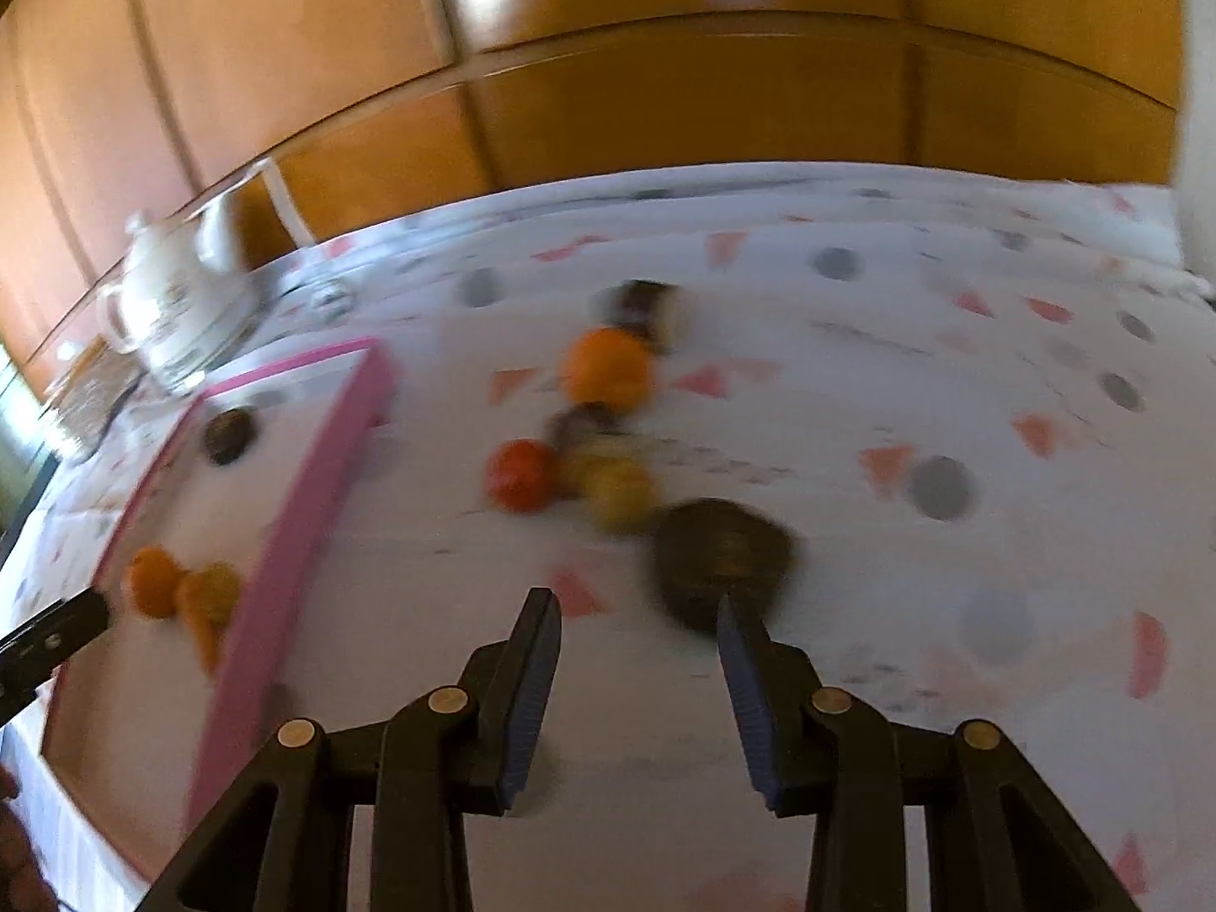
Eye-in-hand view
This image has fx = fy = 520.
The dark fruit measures 4.6 cm across.
